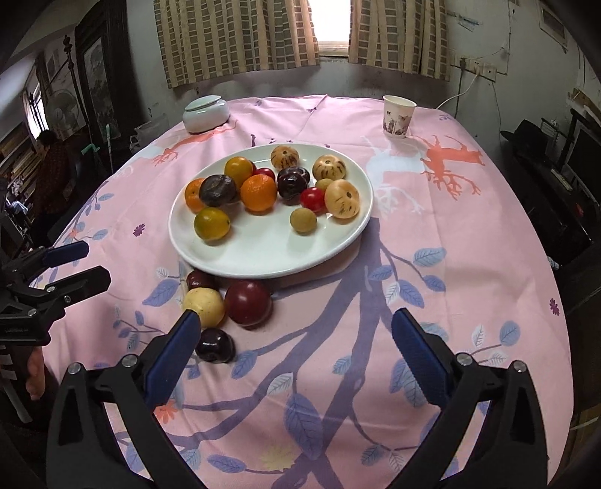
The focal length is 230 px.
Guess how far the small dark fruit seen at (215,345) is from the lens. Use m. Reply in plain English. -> Measured from the camera, the small dark fruit seen at (215,345) is 0.163 m away.
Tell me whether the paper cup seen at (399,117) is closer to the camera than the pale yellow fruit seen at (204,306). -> no
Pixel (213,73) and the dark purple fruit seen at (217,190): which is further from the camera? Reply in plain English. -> Given pixel (213,73) and the dark purple fruit seen at (217,190), the farther one from the lens is pixel (213,73).
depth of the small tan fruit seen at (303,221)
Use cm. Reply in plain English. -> In camera coordinates, the small tan fruit seen at (303,221) has a depth of 24.3 cm.
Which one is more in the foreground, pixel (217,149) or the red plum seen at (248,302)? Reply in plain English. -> Of pixel (217,149) and the red plum seen at (248,302), the camera is closer to the red plum seen at (248,302).
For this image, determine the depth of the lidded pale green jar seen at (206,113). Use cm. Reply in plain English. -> Relative to the camera, the lidded pale green jar seen at (206,113) sits at a depth of 50.9 cm.
